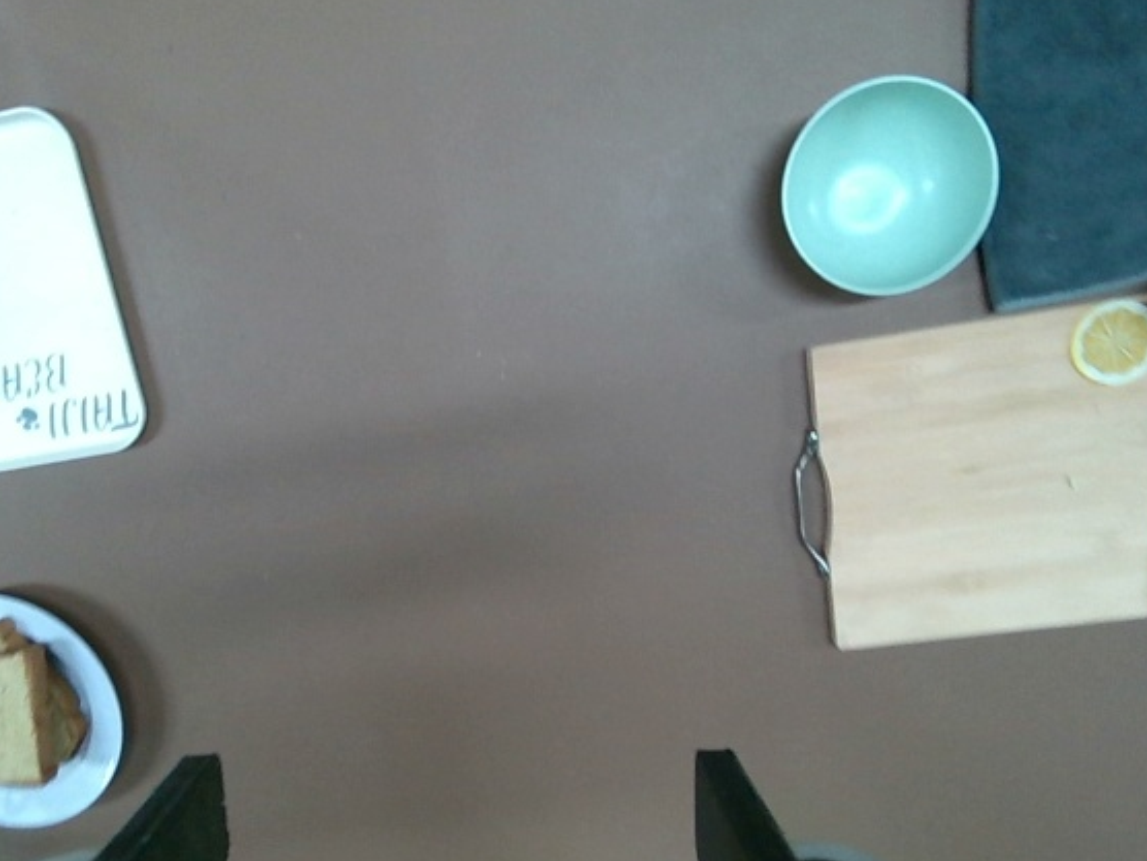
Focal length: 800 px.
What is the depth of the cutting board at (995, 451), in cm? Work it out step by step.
Real size ~ 23.8 cm
Edge pixels: (982, 321), (1014, 631)
Apparent size = sqrt((1014 - 982)**2 + (631 - 321)**2) = 312 px
Distance = focal length * real size / apparent size = 800 * 23.8 / 312 = 61.0 cm
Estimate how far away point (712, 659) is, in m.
0.645
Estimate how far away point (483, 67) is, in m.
0.565
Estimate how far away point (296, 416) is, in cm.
63.6
